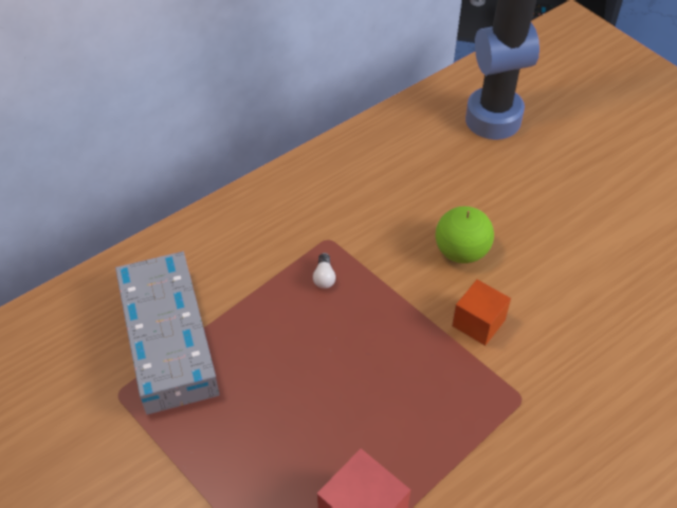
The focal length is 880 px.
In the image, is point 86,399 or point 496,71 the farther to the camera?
point 496,71

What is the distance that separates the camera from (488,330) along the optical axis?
36.25 inches

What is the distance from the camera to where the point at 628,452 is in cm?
86.9

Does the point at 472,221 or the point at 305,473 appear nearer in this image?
the point at 305,473

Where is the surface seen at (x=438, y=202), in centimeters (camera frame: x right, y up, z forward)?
(12.1, 6.2, 107.0)

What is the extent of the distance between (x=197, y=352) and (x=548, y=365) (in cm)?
36.6

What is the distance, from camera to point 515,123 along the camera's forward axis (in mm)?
1120

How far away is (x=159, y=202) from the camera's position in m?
1.39

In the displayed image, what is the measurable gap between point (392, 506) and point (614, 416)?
26.6 cm

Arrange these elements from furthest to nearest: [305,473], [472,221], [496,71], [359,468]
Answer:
[496,71] → [472,221] → [305,473] → [359,468]

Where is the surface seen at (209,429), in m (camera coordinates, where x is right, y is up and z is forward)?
(-0.130, -0.177, 0.880)

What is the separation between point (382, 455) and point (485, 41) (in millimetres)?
500

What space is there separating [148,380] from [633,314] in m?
0.52

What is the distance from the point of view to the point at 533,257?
1.02 m

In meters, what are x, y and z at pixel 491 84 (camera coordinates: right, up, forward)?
(0.187, 0.208, 1.086)

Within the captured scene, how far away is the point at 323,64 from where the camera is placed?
4.660 ft

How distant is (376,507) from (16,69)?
0.69 metres

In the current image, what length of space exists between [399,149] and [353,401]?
36.9 centimetres

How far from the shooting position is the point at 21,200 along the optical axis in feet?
3.94

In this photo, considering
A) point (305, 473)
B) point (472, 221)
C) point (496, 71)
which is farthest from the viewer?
point (496, 71)

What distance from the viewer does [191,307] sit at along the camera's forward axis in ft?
3.03

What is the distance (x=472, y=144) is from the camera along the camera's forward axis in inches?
44.55
